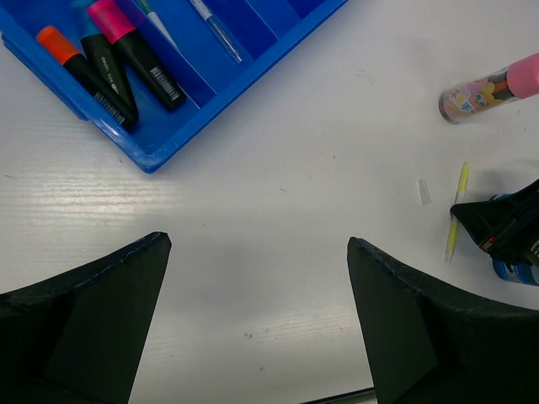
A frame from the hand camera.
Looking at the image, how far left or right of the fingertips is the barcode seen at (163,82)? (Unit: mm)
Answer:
94 millimeters left, approximately.
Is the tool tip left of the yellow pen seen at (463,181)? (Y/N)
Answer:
Y
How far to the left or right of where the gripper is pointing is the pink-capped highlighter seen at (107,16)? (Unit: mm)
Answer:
135 millimeters left or so.
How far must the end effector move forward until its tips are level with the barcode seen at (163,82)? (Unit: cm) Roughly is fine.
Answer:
The barcode seen at (163,82): 20 centimeters.
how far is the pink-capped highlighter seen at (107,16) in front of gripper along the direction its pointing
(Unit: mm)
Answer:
It's 221 millimeters.
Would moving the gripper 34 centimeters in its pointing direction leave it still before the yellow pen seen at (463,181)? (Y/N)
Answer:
N
